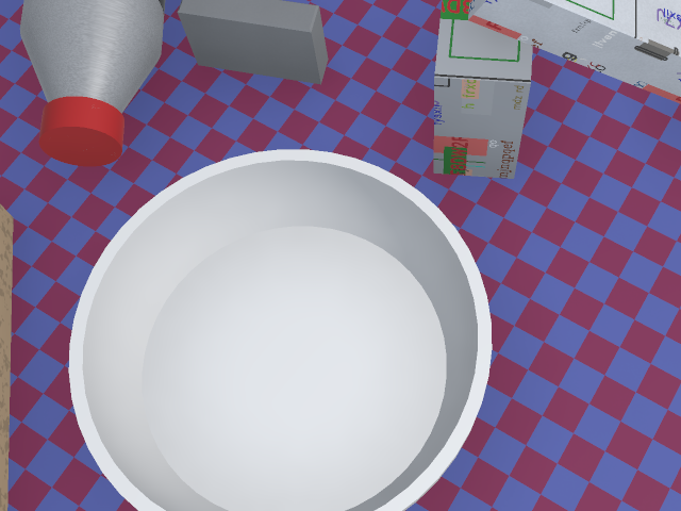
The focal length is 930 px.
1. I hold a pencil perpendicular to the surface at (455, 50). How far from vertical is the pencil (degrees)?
0
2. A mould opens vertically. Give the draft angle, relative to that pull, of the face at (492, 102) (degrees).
0
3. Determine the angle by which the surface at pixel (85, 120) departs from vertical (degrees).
66
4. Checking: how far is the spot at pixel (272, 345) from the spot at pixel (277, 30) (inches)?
4.8
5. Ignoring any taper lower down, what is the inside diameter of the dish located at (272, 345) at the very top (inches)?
5.1
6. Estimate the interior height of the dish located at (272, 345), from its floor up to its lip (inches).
1.4
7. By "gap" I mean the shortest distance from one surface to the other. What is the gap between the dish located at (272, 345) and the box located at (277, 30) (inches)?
2.1
